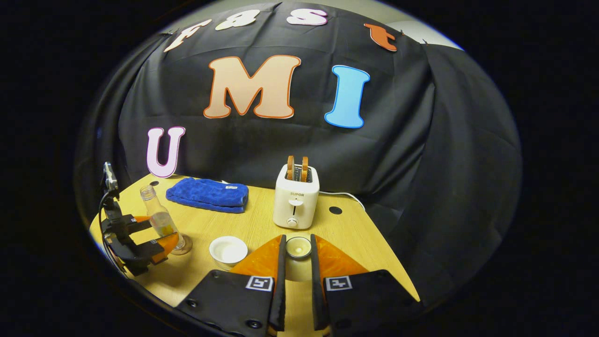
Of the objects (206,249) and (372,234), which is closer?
(206,249)

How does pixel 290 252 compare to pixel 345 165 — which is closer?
pixel 290 252

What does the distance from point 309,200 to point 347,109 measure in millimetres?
418

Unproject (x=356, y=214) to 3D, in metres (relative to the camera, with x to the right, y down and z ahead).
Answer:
(0.224, 0.186, 0.550)

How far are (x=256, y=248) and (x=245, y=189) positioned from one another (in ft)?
1.075

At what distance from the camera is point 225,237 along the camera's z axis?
0.296m

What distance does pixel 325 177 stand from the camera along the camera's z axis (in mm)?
636

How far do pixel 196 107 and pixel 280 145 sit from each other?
17.89 inches

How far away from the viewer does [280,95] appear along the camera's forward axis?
20.17 inches

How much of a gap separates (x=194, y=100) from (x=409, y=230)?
1.271 meters

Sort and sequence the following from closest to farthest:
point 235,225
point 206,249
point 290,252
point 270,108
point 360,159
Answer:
1. point 290,252
2. point 206,249
3. point 235,225
4. point 270,108
5. point 360,159

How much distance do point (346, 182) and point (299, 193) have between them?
1.064 feet

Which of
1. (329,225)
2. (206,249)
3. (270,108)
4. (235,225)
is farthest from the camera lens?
(270,108)

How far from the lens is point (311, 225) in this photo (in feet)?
1.526

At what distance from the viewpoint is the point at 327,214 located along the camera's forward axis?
53.5cm

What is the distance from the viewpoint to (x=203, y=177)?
0.666 meters

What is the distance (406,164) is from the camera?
1.907ft

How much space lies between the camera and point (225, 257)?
24.5 cm

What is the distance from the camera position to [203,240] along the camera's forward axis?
31.8 centimetres

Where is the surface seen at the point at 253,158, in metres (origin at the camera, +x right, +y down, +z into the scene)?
(-0.206, -0.070, 0.636)

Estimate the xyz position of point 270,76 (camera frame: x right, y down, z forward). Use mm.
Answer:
(-117, -431, 467)

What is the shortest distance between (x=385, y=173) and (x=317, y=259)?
2.049 feet

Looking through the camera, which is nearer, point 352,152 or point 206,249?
point 206,249
